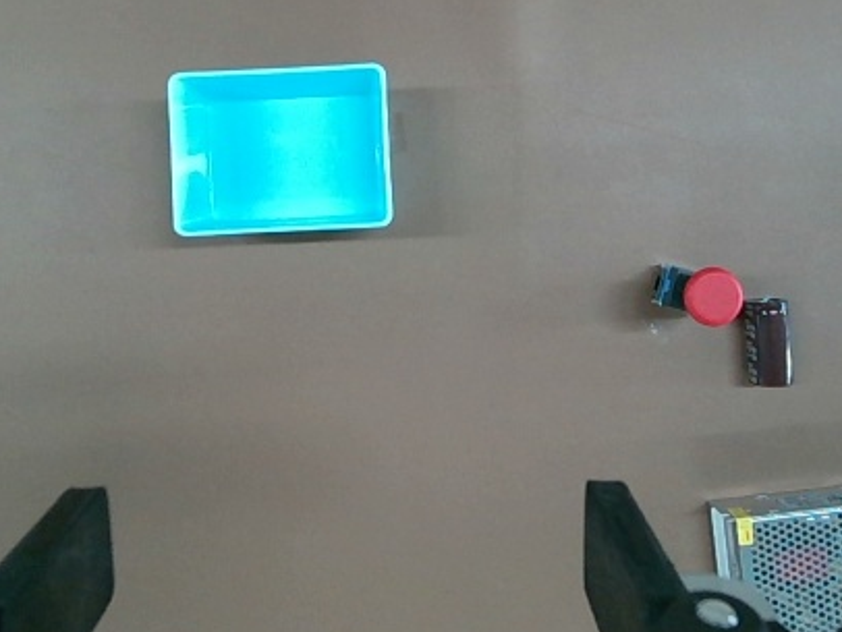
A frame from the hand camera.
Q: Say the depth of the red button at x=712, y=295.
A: 51.8 centimetres
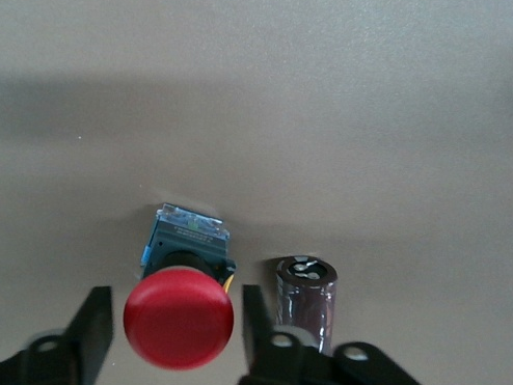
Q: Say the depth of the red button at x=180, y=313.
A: 13.5 centimetres
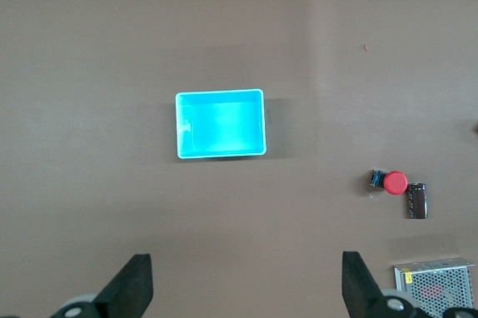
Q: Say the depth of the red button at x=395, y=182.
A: 51.4 centimetres
